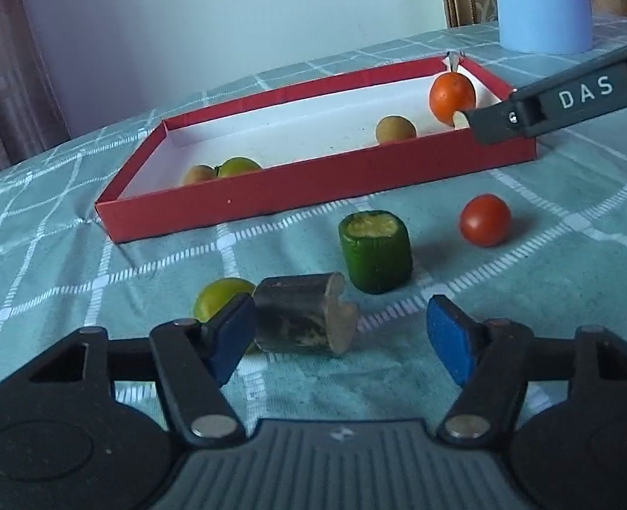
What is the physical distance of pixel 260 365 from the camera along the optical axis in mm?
182

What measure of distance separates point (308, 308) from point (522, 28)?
0.551m

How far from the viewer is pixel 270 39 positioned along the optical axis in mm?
1102

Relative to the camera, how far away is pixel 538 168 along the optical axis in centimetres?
25.9

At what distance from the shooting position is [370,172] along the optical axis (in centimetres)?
26.7

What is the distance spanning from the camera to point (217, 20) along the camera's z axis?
1.063 metres

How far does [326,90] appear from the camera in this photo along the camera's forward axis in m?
0.416

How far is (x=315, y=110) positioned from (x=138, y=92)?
38.67 inches

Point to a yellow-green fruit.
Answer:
(215, 298)

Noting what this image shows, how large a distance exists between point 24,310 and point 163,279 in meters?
0.116

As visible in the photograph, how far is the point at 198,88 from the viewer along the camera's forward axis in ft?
3.859

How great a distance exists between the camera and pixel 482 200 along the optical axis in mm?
208

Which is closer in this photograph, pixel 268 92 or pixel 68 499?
pixel 68 499

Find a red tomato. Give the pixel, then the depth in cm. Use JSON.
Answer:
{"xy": [485, 220], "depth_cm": 20.3}

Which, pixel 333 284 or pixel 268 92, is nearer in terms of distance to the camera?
pixel 333 284

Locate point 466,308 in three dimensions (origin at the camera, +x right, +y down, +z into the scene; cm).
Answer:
(6.6, 2.4, 18.0)

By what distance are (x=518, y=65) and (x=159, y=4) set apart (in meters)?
1.023

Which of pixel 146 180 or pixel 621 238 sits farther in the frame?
pixel 146 180

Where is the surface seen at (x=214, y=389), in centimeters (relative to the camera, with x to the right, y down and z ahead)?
(-1.8, 2.5, 7.7)

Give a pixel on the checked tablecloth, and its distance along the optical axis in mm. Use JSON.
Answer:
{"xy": [586, 236], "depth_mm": 190}
